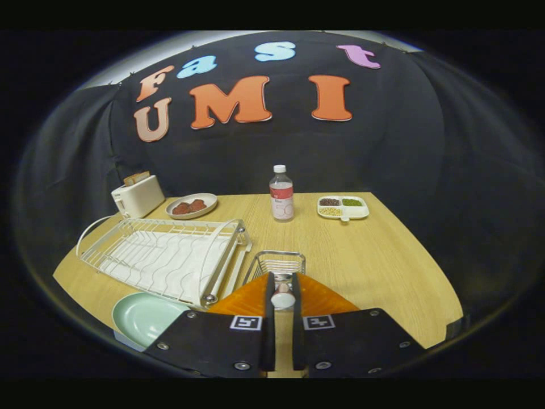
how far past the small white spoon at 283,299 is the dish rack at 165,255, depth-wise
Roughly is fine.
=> about 12 inches
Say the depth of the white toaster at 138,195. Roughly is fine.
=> about 22 inches
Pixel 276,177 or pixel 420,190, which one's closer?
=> pixel 276,177
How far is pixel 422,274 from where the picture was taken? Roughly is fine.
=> about 11 inches
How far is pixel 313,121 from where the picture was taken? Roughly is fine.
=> about 23 inches
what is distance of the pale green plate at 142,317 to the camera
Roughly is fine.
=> about 8 inches
